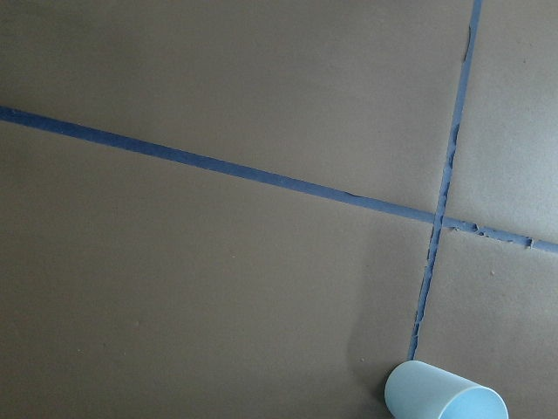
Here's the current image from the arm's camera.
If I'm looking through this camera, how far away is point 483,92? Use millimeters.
~411mm.

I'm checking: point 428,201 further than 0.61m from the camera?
Nope.

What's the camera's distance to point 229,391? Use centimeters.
~34.2cm.

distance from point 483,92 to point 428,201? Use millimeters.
~127mm.

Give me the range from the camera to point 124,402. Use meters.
~0.315m.

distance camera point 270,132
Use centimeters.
~34.3cm.

